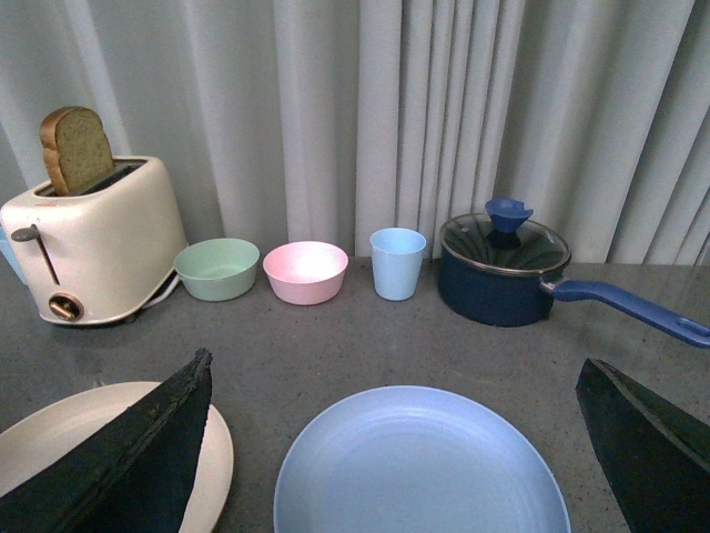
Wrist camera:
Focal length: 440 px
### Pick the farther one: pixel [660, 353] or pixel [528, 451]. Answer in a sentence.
As for pixel [660, 353] and pixel [528, 451], the farther away is pixel [660, 353].

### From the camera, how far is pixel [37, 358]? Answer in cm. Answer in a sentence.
The z-distance from the camera to pixel [37, 358] is 50.6 cm.

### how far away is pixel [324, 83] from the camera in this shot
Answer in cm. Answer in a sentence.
The z-distance from the camera to pixel [324, 83] is 57.6 cm.

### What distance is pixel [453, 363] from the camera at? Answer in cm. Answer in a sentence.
Pixel [453, 363] appears at a camera distance of 50.4 cm.

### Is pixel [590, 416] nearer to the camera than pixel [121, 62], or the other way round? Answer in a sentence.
From the camera's viewpoint, the closer of pixel [121, 62] and pixel [590, 416] is pixel [590, 416].

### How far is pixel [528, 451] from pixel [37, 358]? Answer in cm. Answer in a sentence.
The distance from pixel [528, 451] to pixel [37, 358] is 53.4 cm.

